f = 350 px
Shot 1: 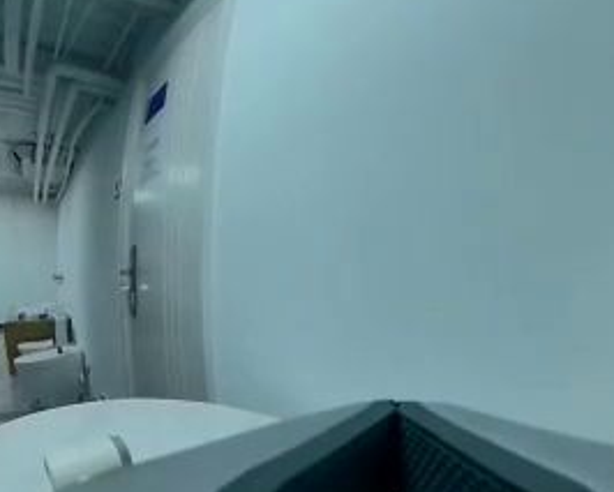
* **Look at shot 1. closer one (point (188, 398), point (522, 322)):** Point (522, 322).
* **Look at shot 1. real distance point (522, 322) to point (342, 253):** 32cm.
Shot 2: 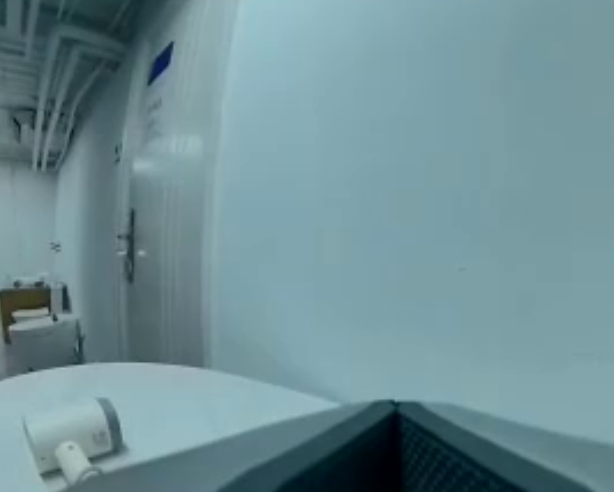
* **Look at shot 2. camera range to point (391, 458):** 10cm.
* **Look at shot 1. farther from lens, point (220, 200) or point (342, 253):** Point (220, 200).
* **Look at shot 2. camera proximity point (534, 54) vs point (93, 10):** Point (534, 54).
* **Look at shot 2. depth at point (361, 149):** 55cm.
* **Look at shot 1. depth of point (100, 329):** 230cm.
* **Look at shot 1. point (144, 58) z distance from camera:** 178cm.
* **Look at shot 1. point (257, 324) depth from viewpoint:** 80cm.
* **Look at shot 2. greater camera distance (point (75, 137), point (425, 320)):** Point (75, 137).
